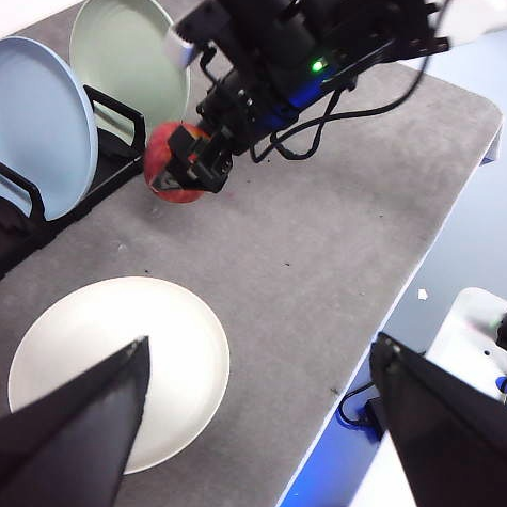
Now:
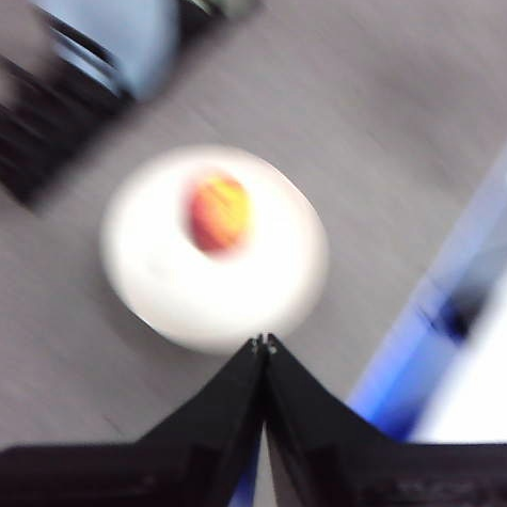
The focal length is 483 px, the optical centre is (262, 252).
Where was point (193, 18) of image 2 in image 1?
[111, 146]
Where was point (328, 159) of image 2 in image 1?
[237, 277]
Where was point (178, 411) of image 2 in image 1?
on the gripper
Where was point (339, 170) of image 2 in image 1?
[248, 287]
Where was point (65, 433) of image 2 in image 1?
out of view
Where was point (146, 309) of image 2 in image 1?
hidden
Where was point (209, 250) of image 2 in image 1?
hidden
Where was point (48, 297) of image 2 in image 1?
out of view
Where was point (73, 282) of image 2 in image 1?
out of view
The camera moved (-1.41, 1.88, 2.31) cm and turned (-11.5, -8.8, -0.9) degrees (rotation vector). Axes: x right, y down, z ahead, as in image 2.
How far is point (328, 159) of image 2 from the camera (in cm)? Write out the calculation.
Same point in image 1: (237, 277)
Lens distortion: small
With the camera's turn undone = (237, 277) rotated by (11.5, 8.8, 0.9) degrees = (312, 179)
Shift in y = 179 - 159 = 20 px
Pixels from centre = 179 - 252 = -73 px
Depth = (focal length * move down - pixels from centre * move ahead) / shift = (483 * 1.88 - (-73) * 2.31) / 20 = (908.04 - (-168.63)) / 20 = 1076.67 / 20 = 53.8 cm
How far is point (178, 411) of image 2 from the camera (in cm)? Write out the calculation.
Same point in image 1: it moves with the camera, so can't triangulate
Depth by eye ≈ 8.9 cm
